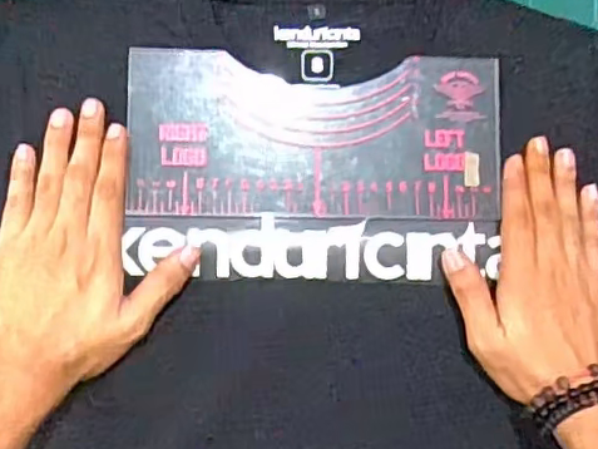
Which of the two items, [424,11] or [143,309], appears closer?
[143,309]

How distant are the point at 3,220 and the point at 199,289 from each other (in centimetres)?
13.4

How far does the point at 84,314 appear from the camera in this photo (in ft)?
1.450

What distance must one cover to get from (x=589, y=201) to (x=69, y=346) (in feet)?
1.188

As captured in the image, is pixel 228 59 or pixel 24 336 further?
pixel 228 59

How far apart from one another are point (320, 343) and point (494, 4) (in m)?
0.272

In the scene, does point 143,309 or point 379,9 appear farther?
point 379,9

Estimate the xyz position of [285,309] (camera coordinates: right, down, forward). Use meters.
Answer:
(-0.009, 0.058, 0.492)

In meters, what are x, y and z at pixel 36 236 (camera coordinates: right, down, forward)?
(-0.166, 0.008, 0.458)

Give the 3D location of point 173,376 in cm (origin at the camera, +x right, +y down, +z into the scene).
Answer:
(-8.4, 10.2, 48.4)

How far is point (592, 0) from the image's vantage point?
52.9cm

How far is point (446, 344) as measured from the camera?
501 millimetres

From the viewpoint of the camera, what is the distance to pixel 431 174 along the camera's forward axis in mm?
505

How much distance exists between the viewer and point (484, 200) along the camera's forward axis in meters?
0.508

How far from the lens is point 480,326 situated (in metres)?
0.475

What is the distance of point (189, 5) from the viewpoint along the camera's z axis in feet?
1.638

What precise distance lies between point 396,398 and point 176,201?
0.661 feet

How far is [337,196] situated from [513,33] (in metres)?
0.176

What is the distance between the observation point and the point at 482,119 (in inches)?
20.10

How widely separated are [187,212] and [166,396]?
0.124m

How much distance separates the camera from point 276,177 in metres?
0.494
